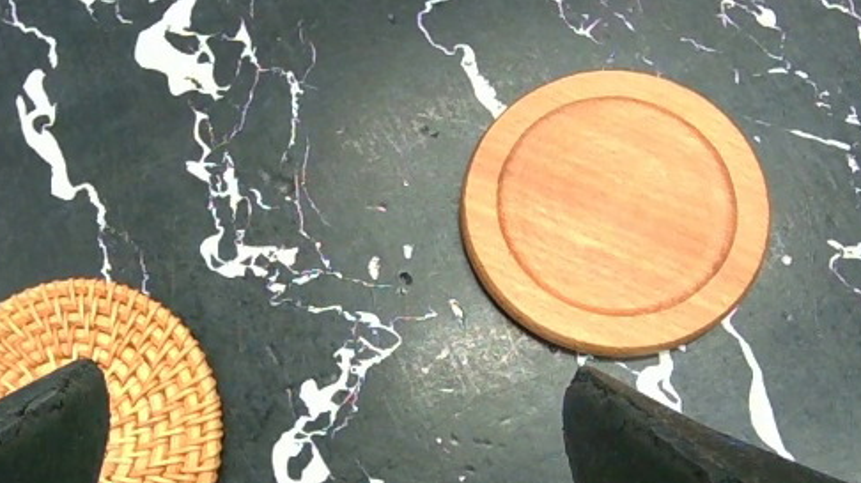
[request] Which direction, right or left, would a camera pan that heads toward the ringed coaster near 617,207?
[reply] right
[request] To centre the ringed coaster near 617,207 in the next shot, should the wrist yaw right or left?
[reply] right
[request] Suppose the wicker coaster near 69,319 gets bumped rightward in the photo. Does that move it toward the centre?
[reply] yes
